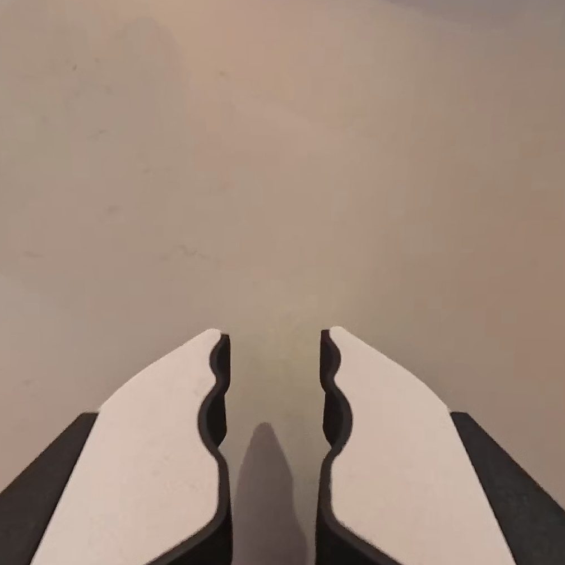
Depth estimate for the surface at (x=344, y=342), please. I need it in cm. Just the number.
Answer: 11.6
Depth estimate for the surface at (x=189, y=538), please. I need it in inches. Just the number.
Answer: 2.4
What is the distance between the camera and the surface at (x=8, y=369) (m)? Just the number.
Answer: 0.201
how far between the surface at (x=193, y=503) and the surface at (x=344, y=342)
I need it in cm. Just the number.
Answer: 6.0
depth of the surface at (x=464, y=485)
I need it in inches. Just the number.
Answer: 2.8
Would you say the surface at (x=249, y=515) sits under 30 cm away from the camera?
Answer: yes
